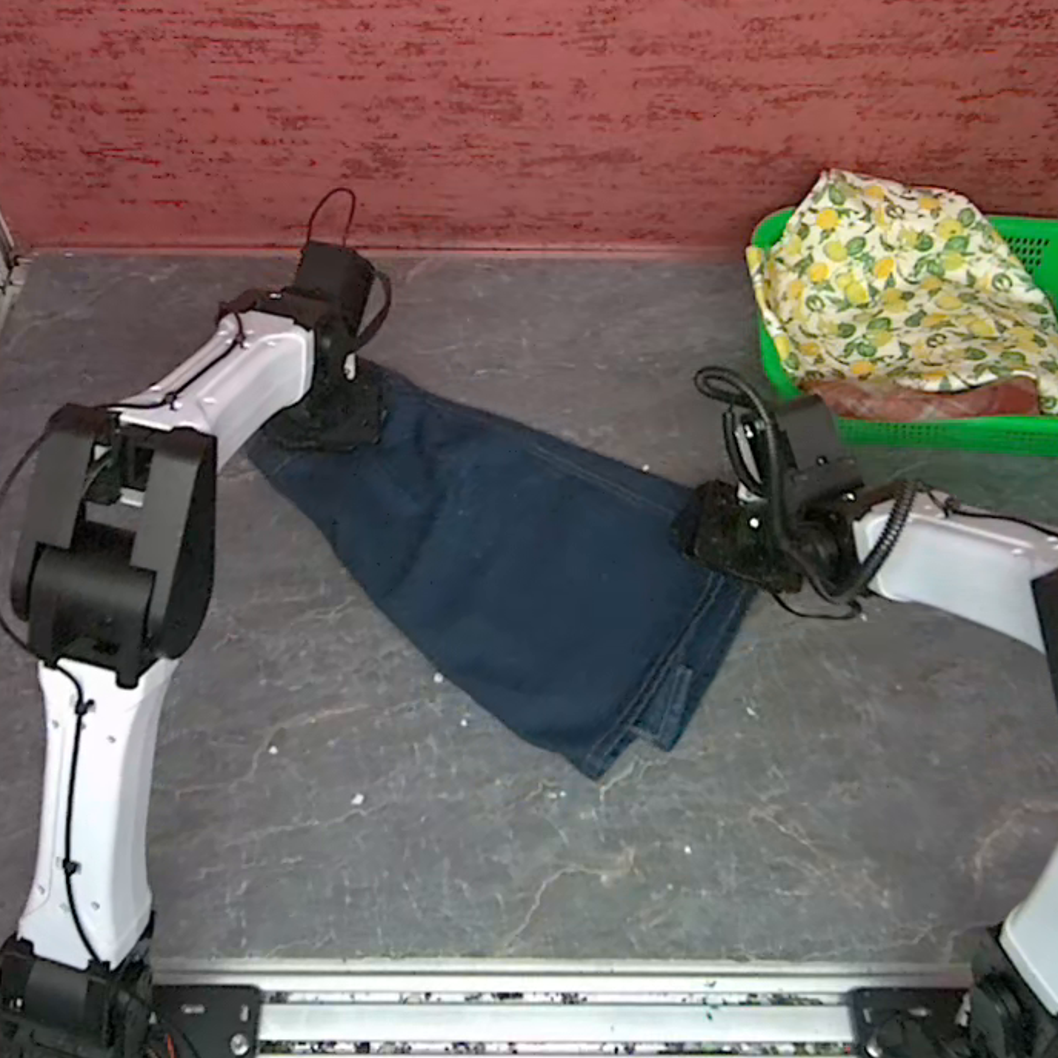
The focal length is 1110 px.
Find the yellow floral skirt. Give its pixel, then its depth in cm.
(878, 285), 114.8 cm
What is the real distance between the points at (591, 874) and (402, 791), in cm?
15.6
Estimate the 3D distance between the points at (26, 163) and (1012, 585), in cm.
102.5
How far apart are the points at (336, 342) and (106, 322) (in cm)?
46.3
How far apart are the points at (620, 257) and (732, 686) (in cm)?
51.8
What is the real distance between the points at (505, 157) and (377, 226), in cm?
18.1
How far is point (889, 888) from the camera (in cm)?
82.7
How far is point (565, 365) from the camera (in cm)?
114.7
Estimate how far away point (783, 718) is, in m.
0.913
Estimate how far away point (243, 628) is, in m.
0.955
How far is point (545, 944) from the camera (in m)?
0.798
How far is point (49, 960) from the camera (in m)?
0.647
